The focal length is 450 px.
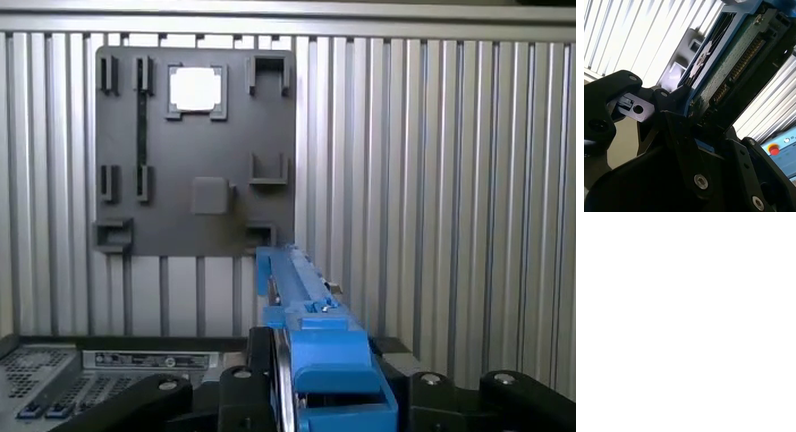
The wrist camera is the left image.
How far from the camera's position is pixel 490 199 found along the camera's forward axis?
1.663ft

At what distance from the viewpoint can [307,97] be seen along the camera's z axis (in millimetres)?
487

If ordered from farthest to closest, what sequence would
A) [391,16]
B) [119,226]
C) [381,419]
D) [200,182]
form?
[391,16] > [119,226] > [200,182] > [381,419]

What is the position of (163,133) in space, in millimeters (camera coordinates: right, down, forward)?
(-130, -87, 463)

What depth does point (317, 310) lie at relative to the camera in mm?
146

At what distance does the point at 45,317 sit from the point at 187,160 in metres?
0.227

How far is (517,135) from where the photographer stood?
505mm

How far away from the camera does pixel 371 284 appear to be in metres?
0.496

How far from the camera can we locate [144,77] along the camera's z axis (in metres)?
0.441

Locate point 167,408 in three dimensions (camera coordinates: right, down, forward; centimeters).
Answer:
(-2.8, 4.5, 10.4)

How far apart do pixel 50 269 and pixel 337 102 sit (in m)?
0.356

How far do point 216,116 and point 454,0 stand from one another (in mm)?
1165

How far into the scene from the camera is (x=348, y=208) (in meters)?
0.492

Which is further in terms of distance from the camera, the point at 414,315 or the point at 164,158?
the point at 414,315

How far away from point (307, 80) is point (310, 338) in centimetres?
40.7

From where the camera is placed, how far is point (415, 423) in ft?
0.303

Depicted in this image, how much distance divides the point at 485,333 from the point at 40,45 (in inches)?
22.64

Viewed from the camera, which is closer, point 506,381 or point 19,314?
point 506,381

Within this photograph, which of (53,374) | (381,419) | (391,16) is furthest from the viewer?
(391,16)

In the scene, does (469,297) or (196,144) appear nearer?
(196,144)

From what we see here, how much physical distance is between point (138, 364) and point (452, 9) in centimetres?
50.9

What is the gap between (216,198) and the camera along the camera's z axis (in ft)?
1.102

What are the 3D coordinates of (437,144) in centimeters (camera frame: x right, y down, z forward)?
(16.3, -7.9, 49.9)
